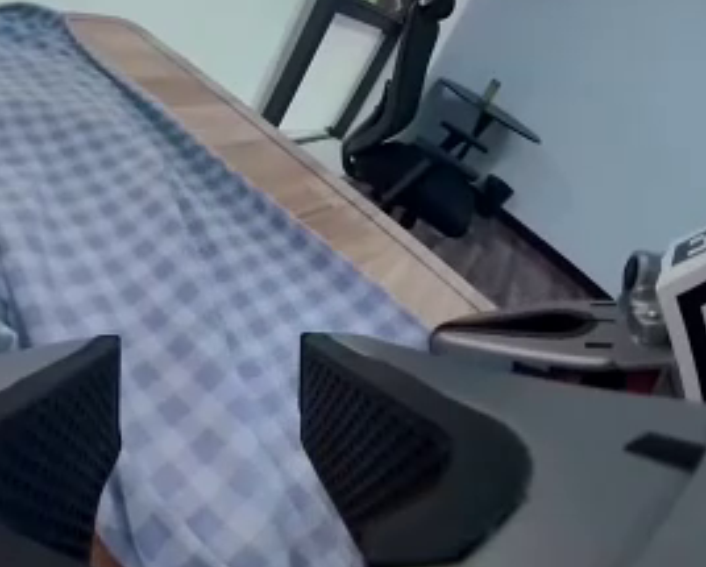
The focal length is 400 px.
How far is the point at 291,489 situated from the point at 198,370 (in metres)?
0.07

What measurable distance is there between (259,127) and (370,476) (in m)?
0.43

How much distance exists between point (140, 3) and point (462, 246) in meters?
2.26

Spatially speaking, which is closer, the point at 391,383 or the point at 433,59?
the point at 391,383

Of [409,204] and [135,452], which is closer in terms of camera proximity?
[135,452]

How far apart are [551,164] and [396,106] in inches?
74.27

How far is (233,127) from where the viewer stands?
409 millimetres

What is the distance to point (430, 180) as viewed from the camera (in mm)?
1480

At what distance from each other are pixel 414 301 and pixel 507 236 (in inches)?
116.94

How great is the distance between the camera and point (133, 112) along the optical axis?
311mm

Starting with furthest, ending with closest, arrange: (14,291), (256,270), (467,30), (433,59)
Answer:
1. (467,30)
2. (433,59)
3. (256,270)
4. (14,291)

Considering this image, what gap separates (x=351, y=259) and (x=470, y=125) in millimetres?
2808

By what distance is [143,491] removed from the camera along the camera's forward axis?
15.3 cm

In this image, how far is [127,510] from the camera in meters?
0.14

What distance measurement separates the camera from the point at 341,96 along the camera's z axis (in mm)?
2314

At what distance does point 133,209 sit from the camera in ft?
0.78

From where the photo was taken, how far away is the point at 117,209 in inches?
9.01

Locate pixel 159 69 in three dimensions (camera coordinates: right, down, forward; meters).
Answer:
(-0.237, -0.265, 0.410)

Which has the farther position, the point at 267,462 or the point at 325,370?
the point at 267,462

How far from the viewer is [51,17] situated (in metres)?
0.33

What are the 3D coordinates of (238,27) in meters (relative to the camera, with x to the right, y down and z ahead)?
(-0.363, -0.894, 1.168)

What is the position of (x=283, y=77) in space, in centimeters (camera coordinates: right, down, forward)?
(-26.3, -87.2, 154.7)

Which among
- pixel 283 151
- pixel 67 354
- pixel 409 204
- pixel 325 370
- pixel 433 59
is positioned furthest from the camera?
pixel 433 59
